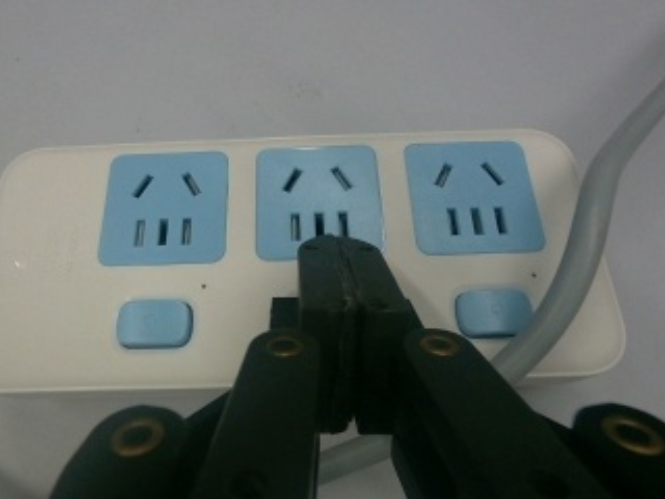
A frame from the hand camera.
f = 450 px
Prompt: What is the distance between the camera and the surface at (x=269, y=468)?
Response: 0.050 meters, roughly.

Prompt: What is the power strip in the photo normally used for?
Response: It is used to plug in and power several electrical devices from one outlet.

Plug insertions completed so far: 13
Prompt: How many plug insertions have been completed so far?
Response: 13 plug insertions

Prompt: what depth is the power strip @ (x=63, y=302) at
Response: 0.108 meters from the camera.

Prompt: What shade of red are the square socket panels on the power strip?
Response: The square socket panels are not red; they are light blue.

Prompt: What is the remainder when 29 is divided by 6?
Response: The remainder is 5

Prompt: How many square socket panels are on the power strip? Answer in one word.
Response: Three

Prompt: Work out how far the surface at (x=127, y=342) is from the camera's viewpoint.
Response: 0.104 meters.

